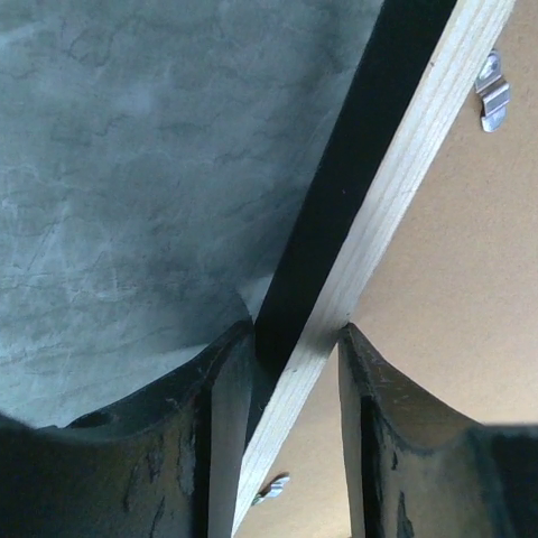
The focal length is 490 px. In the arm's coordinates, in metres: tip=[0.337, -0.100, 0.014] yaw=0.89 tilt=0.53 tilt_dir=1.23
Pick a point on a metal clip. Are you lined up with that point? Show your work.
Metal clip: at (491, 86)
Going straight down, the gripper lands at: (293, 328)
Error right in the image: about 0.061 m
Error up in the image: about 0.064 m
Image right, in the arm's axes = (cos(yaw), sin(yaw)) = (cos(0.89), sin(0.89)) = (0.629, 0.777)
Image up, in the arm's axes = (-sin(yaw), cos(yaw)) = (-0.777, 0.629)
Move = error right * image right + error up * image up = 0.061 * (0.629, 0.777) + 0.064 * (-0.777, 0.629) = (-0.011, 0.088) m
New position = tip + move = (0.337, -0.100) + (-0.011, 0.088) = (0.326, -0.012) m
Length of the move = sqrt((-0.011)^2 + 0.088^2) = 0.089 m
Lined up (within 0.02 m)? 0.089 >= 0.02, so no
